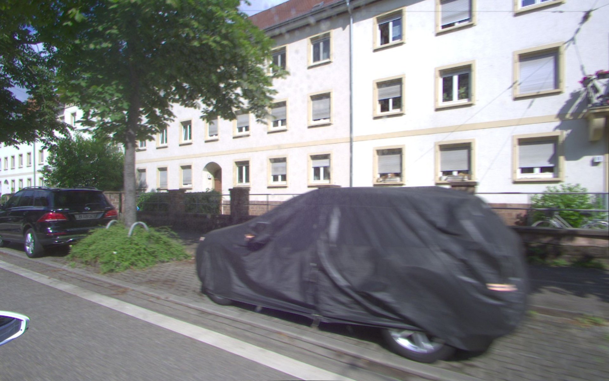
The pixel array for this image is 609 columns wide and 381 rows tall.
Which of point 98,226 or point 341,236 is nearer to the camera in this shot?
point 341,236

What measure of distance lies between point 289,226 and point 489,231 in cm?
217

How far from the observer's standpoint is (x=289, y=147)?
56.2 feet

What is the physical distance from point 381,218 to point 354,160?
11997 millimetres

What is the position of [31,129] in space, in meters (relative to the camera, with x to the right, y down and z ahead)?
(-15.07, -3.54, 17.15)

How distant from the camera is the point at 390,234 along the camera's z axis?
3.19 metres

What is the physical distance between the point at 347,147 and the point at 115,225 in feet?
34.2

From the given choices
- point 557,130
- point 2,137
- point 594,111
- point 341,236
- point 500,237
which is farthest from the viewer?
point 2,137

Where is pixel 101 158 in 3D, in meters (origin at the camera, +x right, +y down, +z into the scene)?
(-15.01, -2.67, 23.04)

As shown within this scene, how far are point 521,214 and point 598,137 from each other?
10.6 feet

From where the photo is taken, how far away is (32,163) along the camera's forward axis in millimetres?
36848

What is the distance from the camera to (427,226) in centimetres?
310

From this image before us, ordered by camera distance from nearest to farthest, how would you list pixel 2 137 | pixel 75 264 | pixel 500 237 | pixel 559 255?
1. pixel 500 237
2. pixel 559 255
3. pixel 75 264
4. pixel 2 137

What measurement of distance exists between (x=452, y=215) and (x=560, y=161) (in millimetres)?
11068

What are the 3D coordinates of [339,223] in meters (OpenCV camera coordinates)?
(0.40, 0.30, 3.57)

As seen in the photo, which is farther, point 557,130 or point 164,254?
point 557,130

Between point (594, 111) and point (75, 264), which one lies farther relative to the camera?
point (594, 111)

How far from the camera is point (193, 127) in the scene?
2136 centimetres

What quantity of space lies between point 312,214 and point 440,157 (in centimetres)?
1107

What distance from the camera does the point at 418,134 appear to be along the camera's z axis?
1347cm

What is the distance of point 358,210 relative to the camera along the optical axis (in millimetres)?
3505

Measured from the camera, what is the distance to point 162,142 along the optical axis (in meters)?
23.8

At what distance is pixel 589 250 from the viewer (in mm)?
5962
